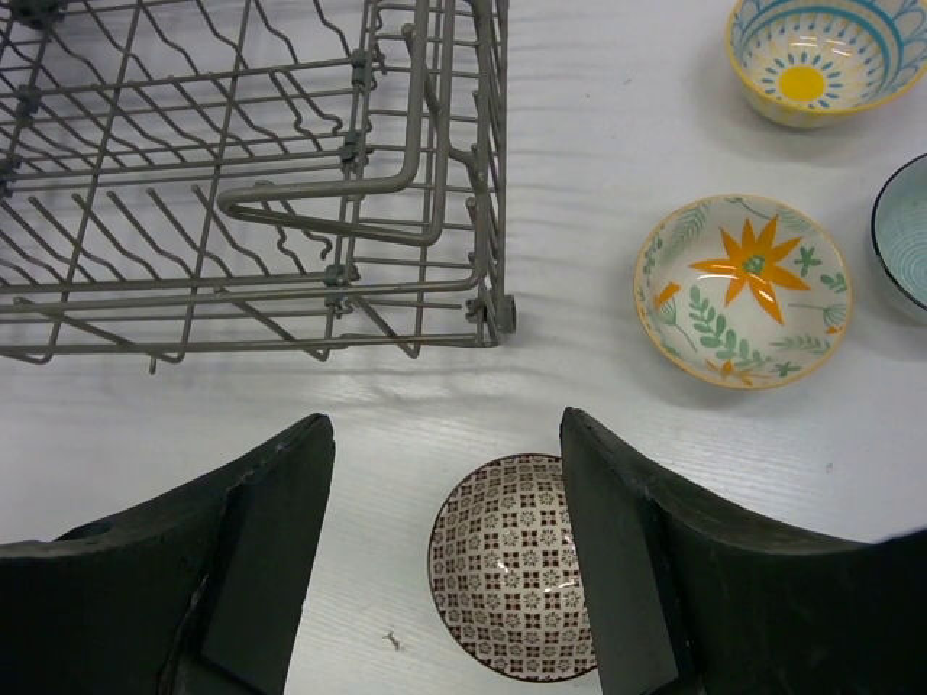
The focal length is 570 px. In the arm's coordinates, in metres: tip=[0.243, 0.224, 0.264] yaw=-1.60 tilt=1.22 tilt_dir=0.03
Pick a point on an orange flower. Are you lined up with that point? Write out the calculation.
Orange flower: pixel (751, 259)
Going straight down, the gripper lands at: (522, 496)
Error right in the picture ~ 0.155 m
Error up in the picture ~ 0.147 m
Picture right, in the arm's axes = (cos(yaw), sin(yaw)) = (cos(-1.60), sin(-1.60)) = (-0.029, -1.000)
Picture up, in the arm's axes = (-sin(yaw), cos(yaw)) = (1.000, -0.029)
Move = error right * picture right + error up * picture up = 0.155 * (-0.029, -1.000) + 0.147 * (1.000, -0.029) = (0.143, -0.159) m
New position = tip + move = (0.243, 0.224) + (0.143, -0.159) = (0.386, 0.065) m
Length of the move = sqrt(0.143**2 + (-0.159)**2) = 0.214 m
Lined up (within 0.02 m)? 0.214 >= 0.02, so no
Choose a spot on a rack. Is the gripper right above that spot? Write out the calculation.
Rack: pixel (210, 174)
Going straight down, the gripper lands at: (522, 496)
Error right in the picture ~ -0.234 m
Error up in the picture ~ 0.254 m
Picture right, in the arm's axes = (cos(yaw), sin(yaw)) = (cos(-1.60), sin(-1.60)) = (-0.029, -1.000)
Picture up, in the arm's axes = (-sin(yaw), cos(yaw)) = (1.000, -0.029)
Move = error right * picture right + error up * picture up = -0.234 * (-0.029, -1.000) + 0.254 * (1.000, -0.029) = (0.261, 0.227) m
New position = tip + move = (0.243, 0.224) + (0.261, 0.227) = (0.504, 0.451) m
Length of the move = sqrt(0.261**2 + 0.227**2) = 0.346 m
Lined up (within 0.02 m)? 0.346 >= 0.02, so no
